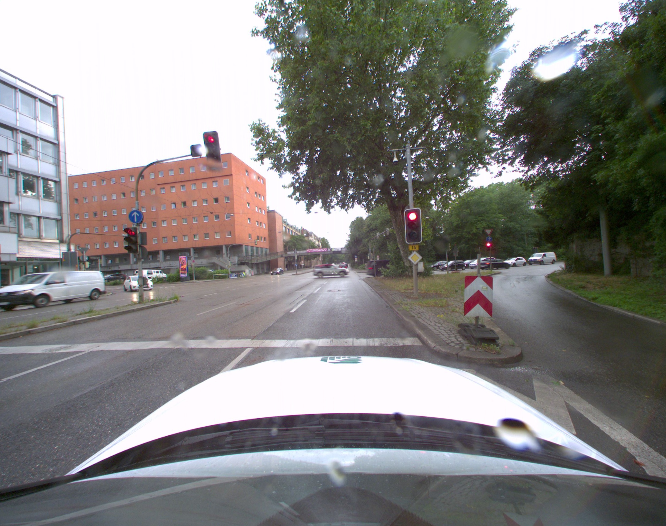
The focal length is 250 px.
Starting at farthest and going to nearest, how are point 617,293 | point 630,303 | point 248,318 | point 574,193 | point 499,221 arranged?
1. point 499,221
2. point 574,193
3. point 617,293
4. point 630,303
5. point 248,318

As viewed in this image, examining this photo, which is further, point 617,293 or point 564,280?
point 564,280

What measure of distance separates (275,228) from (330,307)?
73.4 meters

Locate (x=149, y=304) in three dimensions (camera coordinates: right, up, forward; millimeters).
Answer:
(-7998, -1809, 10600)

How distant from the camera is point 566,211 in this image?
1649 cm

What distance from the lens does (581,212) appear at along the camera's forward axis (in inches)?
767

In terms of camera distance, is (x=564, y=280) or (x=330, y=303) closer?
(x=330, y=303)

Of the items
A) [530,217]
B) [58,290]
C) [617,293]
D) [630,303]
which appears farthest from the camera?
[530,217]

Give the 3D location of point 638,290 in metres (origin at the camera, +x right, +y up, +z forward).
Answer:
(11.93, -1.12, 9.89)

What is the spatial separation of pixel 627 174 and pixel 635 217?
11.5 metres

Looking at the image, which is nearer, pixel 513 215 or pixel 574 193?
pixel 574 193

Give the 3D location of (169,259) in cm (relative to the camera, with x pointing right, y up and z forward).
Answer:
(-4224, 51, 6252)

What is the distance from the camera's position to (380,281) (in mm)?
18250

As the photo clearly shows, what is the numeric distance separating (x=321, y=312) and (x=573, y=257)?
21815 millimetres

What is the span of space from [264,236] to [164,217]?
77.6 ft

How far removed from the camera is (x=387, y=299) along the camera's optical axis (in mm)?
9483

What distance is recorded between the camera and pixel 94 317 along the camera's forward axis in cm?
813

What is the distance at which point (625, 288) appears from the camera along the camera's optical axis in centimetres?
1044

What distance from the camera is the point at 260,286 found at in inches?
791

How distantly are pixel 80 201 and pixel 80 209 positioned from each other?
1911 mm

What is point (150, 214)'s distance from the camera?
197ft

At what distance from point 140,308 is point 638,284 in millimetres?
20730

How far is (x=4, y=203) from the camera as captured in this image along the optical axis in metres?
17.5
